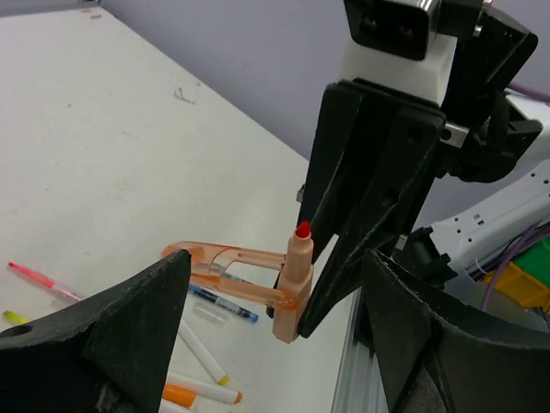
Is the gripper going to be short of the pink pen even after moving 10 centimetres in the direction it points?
nope
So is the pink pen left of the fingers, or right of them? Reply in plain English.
Left, that's it.
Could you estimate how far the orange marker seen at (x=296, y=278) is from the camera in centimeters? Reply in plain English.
Its depth is about 16.3 centimetres.
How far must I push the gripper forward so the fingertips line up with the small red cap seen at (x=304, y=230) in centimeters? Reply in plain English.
1.0 centimetres in the pointing direction.
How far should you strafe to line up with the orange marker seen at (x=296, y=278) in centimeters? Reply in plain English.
0.6 centimetres to the right, approximately.
